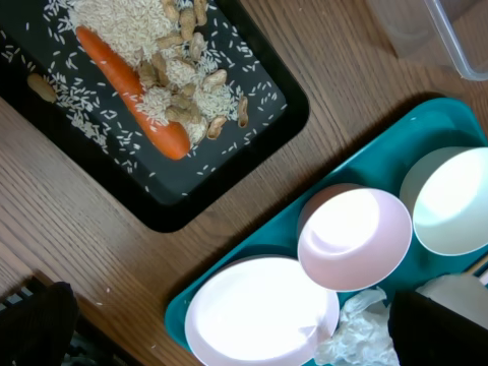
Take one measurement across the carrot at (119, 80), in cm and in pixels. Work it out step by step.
Physical size: about 13.5 cm
Endpoints: (76, 30), (185, 155)
Size in pixels = sqrt((185 - 76)^2 + (155 - 30)^2) = 166 px
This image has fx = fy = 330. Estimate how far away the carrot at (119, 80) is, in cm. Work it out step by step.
Distance = focal length * physical size / size in pixels = 330 * 13.5 / 166 = 26.8 cm
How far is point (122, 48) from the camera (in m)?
0.274
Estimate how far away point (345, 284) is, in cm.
35.8
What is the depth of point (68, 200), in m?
0.332
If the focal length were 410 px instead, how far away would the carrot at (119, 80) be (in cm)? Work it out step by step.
Distance = focal length * physical size / size in pixels = 410 * 13.5 / 166 = 33.3 cm
